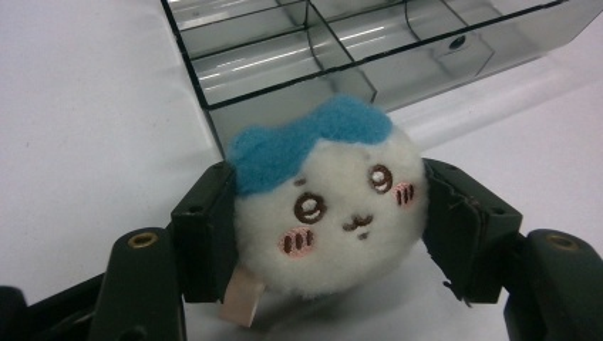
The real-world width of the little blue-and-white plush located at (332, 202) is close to 5.2 cm.
